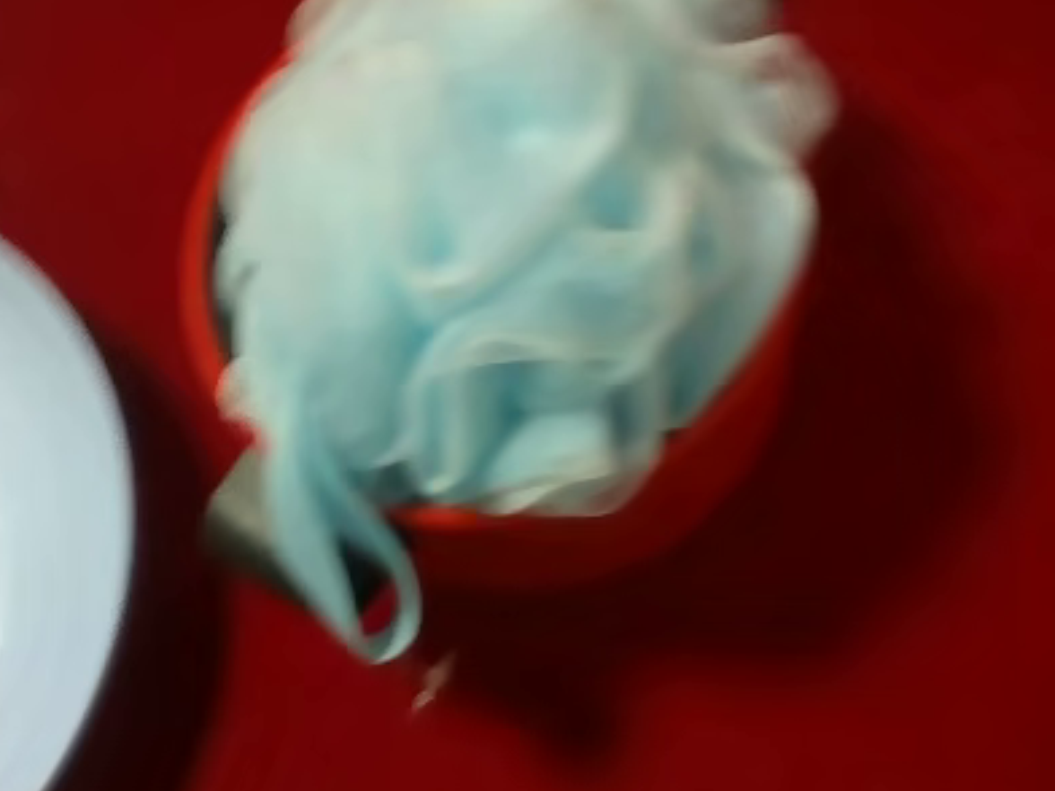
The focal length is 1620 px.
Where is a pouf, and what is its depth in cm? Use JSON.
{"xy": [523, 216], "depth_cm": 31.5}
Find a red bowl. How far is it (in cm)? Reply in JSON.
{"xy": [733, 431], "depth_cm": 36.9}
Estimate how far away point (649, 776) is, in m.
0.40
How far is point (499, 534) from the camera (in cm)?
35.7
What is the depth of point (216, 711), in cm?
42.1
